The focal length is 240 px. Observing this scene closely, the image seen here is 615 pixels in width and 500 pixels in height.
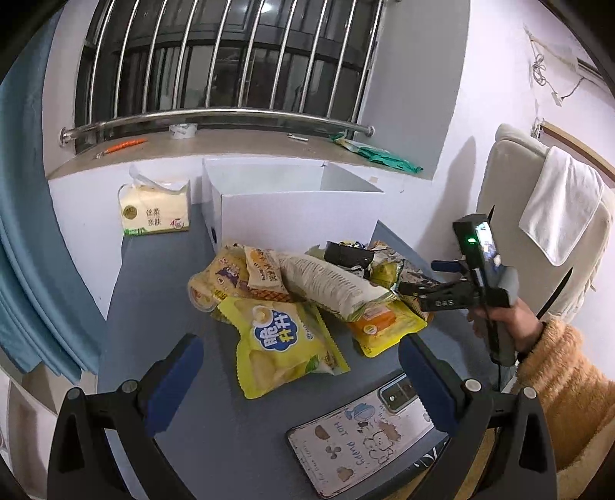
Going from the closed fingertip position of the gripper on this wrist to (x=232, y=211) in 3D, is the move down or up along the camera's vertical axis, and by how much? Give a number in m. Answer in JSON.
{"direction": "up", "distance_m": 0.101}

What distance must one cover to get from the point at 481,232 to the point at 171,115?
0.95 meters

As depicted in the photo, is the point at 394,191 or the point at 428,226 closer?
the point at 394,191

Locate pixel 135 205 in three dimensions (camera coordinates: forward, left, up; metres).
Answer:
(0.320, 0.287, 0.105)

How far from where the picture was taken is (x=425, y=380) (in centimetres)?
7.9

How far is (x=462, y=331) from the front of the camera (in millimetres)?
311

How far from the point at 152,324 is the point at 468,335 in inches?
17.85

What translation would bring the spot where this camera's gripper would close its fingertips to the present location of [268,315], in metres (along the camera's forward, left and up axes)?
(0.078, 0.031, -0.009)

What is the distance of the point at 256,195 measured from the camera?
273mm

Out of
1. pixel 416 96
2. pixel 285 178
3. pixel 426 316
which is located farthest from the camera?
pixel 416 96

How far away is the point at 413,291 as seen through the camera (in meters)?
0.30

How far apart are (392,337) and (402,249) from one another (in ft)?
0.90

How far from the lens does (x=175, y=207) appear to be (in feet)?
1.17

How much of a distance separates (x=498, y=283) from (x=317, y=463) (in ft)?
0.87

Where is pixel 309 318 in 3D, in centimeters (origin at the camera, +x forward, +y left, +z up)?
(24.0, -0.7, -5.3)

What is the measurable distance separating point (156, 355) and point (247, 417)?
11.6 cm

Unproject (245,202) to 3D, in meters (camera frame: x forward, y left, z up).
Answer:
(0.273, 0.069, 0.077)

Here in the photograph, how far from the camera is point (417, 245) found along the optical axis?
0.91m

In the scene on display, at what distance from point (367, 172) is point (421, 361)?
61.6 cm

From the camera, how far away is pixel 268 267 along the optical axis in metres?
0.27

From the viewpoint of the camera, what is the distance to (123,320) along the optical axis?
0.22 m

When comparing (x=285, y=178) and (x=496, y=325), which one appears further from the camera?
(x=285, y=178)

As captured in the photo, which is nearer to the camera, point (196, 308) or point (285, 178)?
point (196, 308)

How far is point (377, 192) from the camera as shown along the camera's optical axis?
0.40 metres

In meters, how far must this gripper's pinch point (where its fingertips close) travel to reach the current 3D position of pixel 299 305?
0.11

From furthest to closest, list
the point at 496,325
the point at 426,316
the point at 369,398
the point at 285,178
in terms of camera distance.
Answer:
1. the point at 285,178
2. the point at 426,316
3. the point at 496,325
4. the point at 369,398

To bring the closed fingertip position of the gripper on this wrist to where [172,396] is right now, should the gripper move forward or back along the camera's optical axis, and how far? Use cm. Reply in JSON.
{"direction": "back", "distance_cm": 6.0}
